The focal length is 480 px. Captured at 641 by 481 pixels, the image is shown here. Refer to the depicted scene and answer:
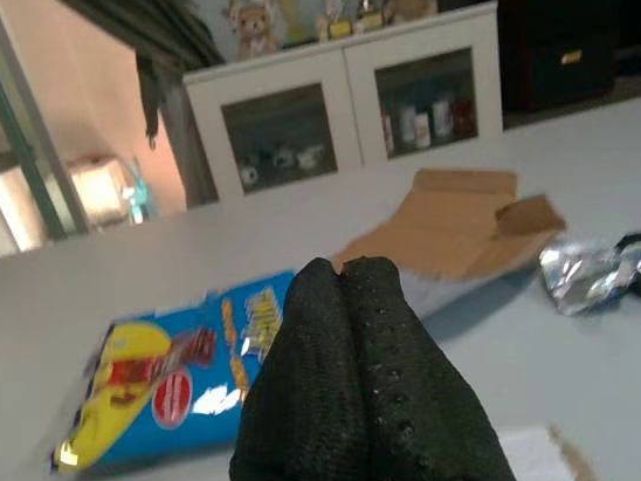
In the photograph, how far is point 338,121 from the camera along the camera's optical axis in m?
1.058

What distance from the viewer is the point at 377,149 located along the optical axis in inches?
42.84

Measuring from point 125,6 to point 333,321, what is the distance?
1.332 meters

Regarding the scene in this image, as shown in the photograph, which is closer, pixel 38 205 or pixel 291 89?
pixel 291 89

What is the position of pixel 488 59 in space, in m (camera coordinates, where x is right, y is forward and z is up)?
(0.367, 1.051, 0.397)

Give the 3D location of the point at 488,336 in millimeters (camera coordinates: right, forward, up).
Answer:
(90, 254, -52)

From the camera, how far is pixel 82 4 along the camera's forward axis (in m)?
1.132

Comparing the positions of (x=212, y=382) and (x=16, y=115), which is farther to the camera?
(x=16, y=115)

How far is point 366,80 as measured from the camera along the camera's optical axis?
1033 millimetres

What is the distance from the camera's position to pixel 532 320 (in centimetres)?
25.9

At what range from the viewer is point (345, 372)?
0.062m

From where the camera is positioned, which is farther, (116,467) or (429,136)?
(429,136)

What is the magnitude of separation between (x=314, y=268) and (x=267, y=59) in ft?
3.214

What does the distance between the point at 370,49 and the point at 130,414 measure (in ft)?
3.138

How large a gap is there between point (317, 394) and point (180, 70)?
4.359ft

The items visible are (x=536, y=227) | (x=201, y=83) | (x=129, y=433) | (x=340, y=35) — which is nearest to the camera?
(x=129, y=433)

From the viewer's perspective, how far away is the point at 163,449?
202 millimetres

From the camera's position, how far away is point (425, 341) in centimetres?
7.1

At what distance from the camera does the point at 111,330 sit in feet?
0.906

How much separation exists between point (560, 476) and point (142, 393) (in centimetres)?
17.8

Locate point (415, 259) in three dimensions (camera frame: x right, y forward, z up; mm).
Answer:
(66, 331, -13)

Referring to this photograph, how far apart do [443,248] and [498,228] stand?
0.045m

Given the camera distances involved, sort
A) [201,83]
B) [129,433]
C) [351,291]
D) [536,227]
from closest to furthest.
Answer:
[351,291]
[129,433]
[536,227]
[201,83]
